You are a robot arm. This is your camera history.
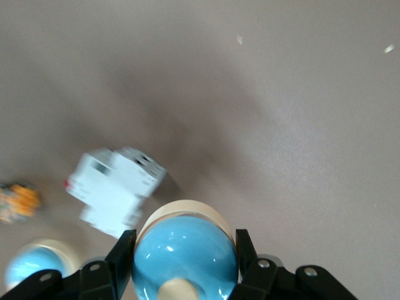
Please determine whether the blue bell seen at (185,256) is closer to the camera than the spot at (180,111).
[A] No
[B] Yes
B
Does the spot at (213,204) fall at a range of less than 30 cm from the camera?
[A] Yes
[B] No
A
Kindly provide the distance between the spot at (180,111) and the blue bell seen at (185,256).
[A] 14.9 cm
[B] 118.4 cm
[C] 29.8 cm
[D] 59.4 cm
A
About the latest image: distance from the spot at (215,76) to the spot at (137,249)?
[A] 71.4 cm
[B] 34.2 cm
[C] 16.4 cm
C
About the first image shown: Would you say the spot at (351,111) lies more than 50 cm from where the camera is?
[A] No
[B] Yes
A
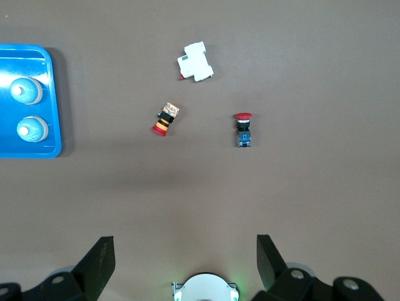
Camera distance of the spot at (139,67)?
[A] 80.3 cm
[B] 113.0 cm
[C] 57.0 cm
C
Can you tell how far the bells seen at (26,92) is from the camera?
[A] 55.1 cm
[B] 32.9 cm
A
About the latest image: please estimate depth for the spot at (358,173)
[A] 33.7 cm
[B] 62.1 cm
B
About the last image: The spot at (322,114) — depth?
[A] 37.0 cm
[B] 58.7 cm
B
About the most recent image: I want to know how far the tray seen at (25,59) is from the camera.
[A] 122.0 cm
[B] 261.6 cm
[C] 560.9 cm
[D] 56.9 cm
D
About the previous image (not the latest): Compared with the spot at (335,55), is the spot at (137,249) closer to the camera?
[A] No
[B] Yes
B
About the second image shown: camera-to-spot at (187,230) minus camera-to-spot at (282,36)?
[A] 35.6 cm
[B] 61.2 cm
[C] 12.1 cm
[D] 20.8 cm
C
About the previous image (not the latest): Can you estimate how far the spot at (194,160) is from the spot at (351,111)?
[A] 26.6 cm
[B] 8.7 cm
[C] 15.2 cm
C
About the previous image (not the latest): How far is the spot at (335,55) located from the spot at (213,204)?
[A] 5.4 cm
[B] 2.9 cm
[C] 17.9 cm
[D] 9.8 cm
C
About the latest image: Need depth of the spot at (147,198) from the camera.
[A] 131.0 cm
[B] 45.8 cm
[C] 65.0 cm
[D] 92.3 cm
C
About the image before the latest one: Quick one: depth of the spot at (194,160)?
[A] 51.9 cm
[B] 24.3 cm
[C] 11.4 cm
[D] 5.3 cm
B
